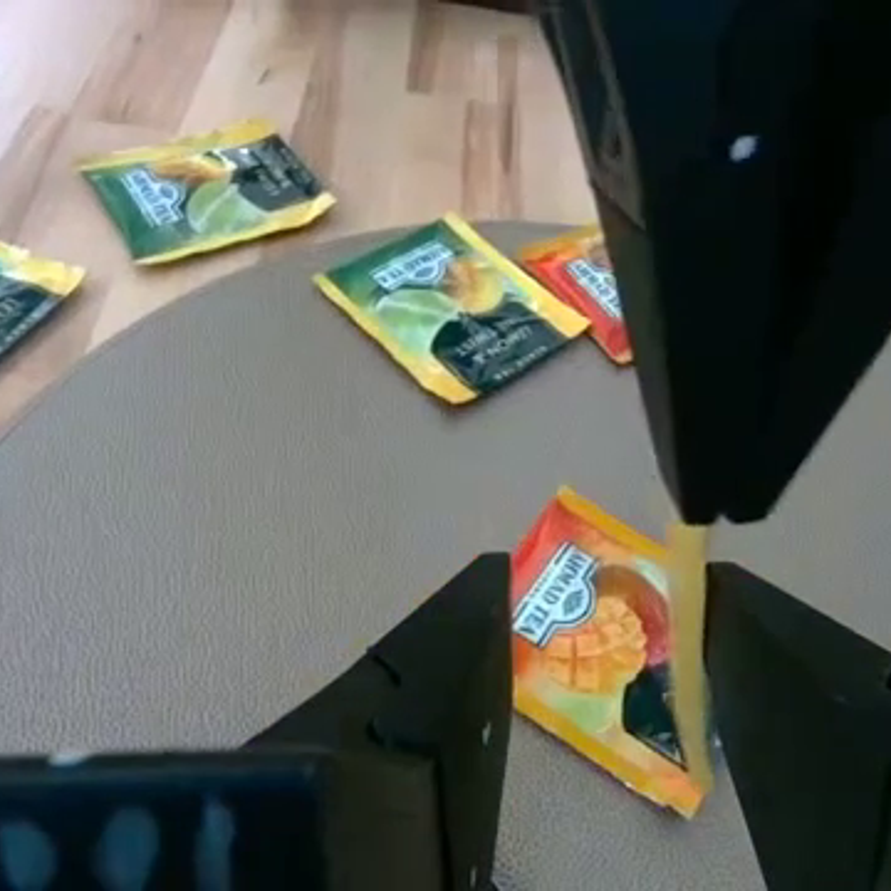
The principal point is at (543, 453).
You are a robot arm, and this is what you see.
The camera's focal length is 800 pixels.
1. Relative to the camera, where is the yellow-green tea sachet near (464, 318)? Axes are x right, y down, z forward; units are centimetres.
[-2.8, -4.7, 28.2]
